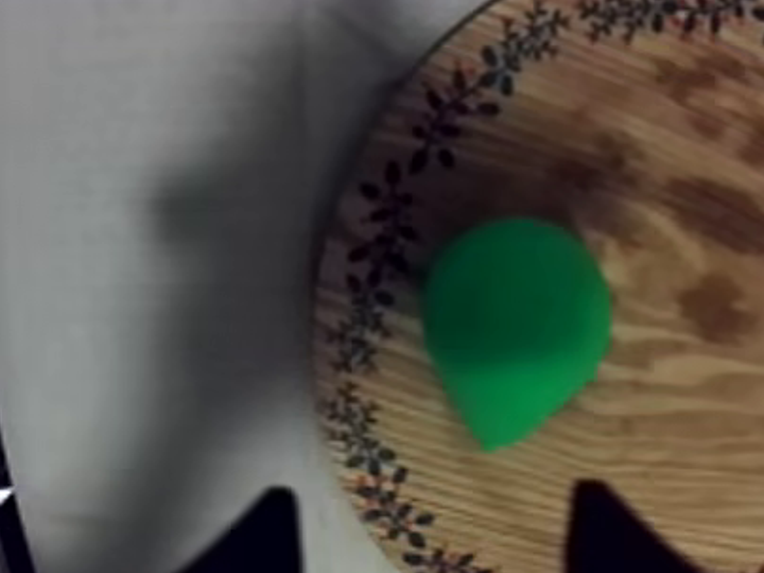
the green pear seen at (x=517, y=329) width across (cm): 6.2
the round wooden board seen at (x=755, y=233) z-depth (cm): 27.8
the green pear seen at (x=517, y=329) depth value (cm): 22.7
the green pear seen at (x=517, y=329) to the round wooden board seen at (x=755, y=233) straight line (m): 0.120
